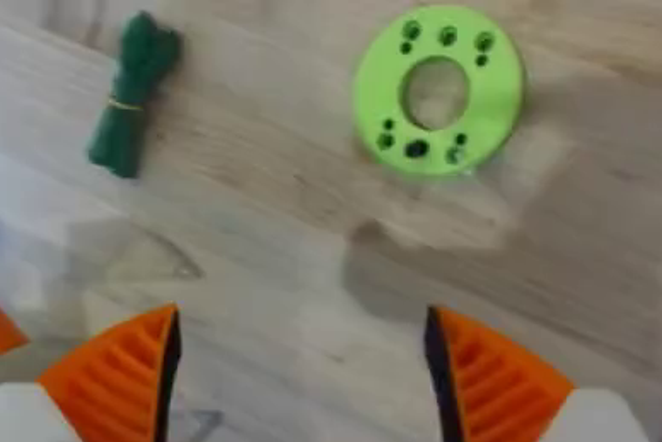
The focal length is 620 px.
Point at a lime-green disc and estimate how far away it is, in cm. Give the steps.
Position in the image: (451, 33)
Edge pixels: (355, 90), (522, 90)
Apparent span = 522 - 355 = 167 px
Real span: about 8.7 cm
Distance = focal length * real span / apparent span = 620 * 8.7 / 167 = 32.3 cm
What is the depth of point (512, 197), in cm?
34.8
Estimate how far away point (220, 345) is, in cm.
42.6
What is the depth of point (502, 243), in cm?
35.6
